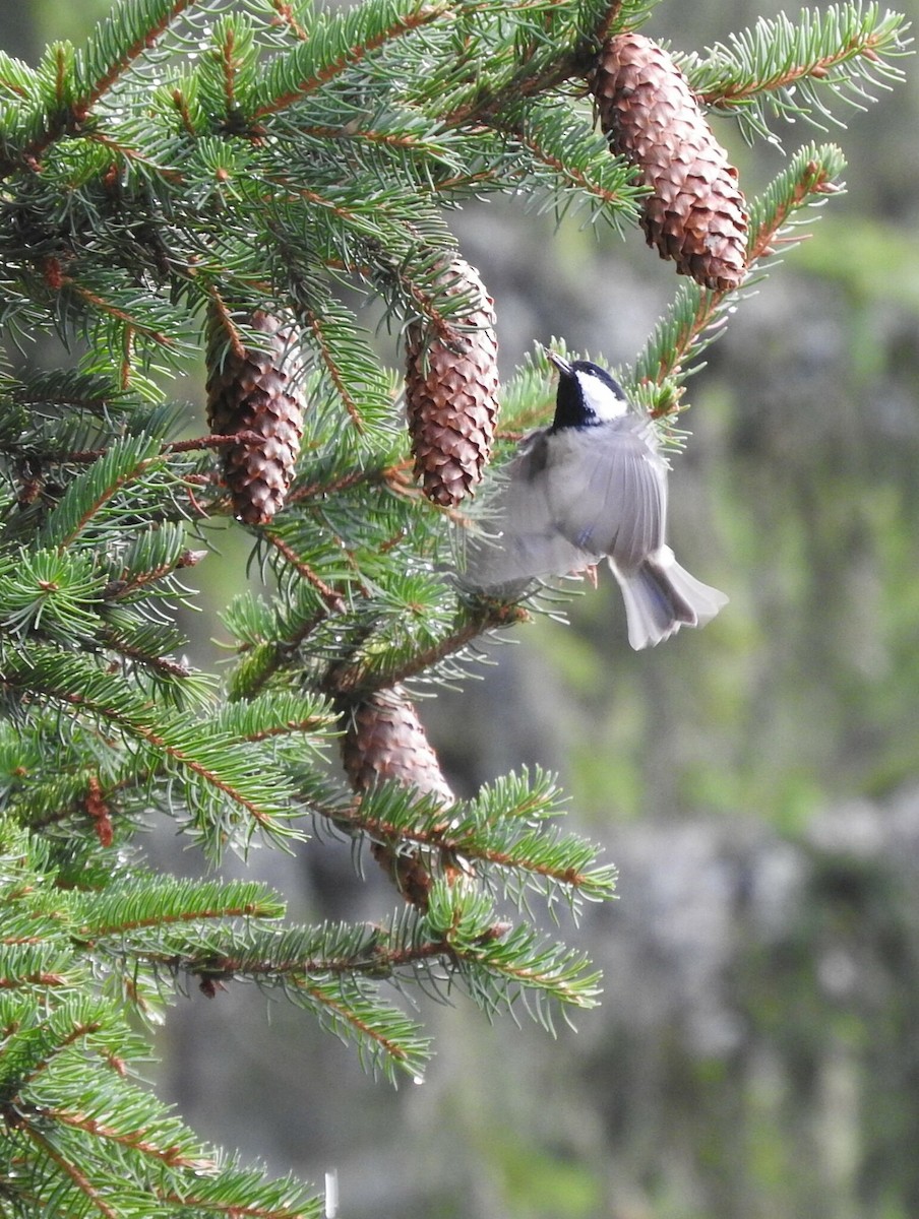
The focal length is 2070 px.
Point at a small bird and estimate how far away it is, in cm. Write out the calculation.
Position in the image: (590, 510)
Endpoints: (546, 354), (651, 646)
Span in the image = √((651 - 546)² + (646 - 354)²) = 310 px
Real span ≈ 10.7 cm
Depth = focal length · real span / span in the image = 2070 · 10.7 / 310 = 71.4 cm
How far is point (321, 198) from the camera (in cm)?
54.5
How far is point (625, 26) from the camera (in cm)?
54.6
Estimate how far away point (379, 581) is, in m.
0.646
